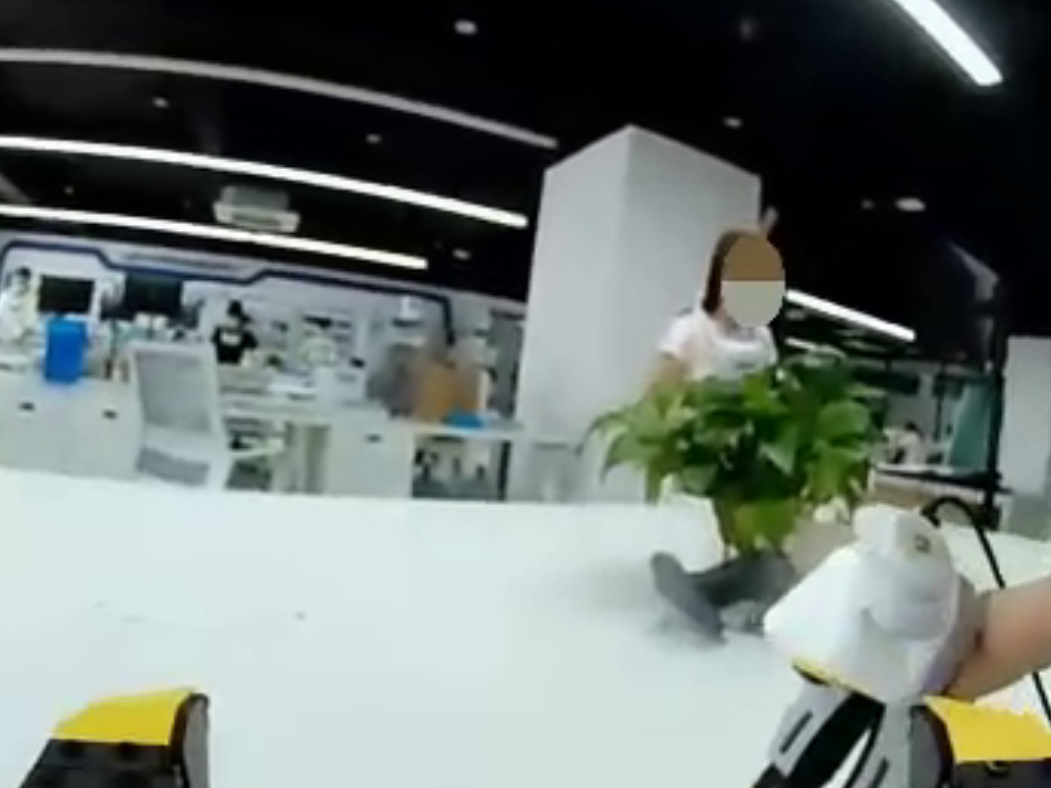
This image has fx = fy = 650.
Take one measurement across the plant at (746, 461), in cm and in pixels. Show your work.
True span ≈ 20.8 cm
Edges: (728, 382), (767, 549)
Span in the image = √((767 - 728)² + (549 - 382)²) = 171 px
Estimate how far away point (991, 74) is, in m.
1.835
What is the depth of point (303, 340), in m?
4.813
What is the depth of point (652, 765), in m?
0.385
